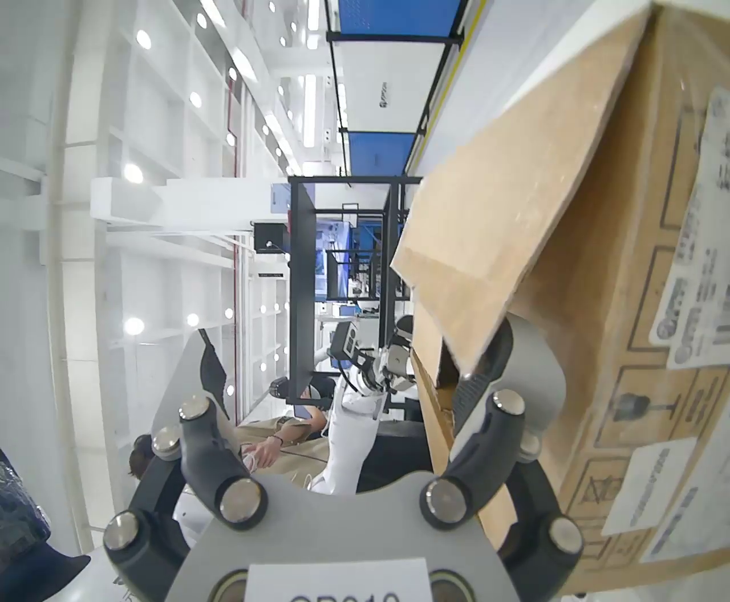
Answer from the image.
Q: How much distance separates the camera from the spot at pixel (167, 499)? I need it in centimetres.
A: Approximately 7.5cm.
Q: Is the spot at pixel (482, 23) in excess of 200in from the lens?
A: No.
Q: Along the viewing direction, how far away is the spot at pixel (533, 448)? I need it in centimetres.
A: 7.7cm.
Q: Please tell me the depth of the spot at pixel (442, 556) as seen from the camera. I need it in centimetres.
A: 6.1cm.
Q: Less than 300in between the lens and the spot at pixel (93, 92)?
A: Yes.
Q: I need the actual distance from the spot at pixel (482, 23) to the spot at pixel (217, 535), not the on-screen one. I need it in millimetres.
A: Close to 2909mm.
